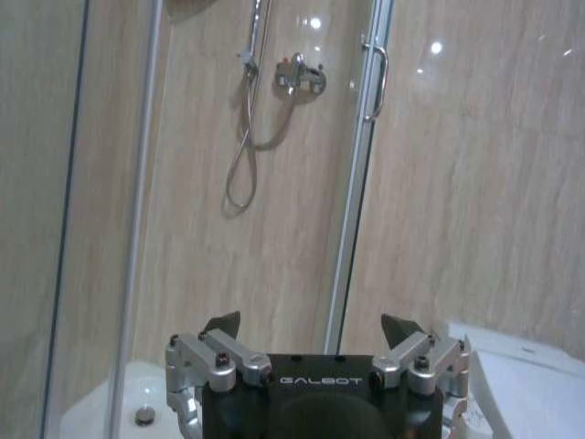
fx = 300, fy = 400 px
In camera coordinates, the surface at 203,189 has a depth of 50.8 in.
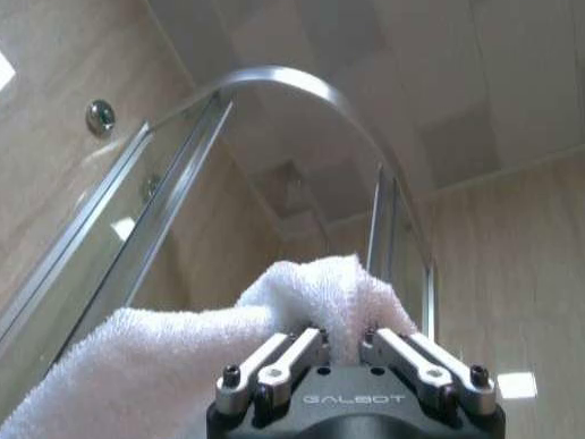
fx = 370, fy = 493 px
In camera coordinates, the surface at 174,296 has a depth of 58.5 in.
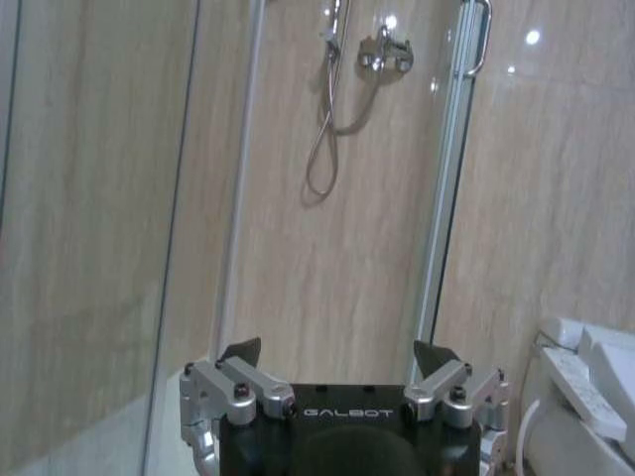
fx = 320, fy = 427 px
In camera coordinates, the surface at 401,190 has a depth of 49.6 in.
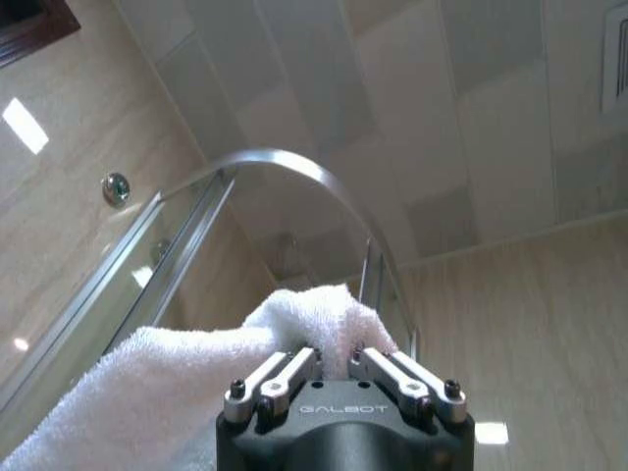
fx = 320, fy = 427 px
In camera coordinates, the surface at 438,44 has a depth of 48.3 in.
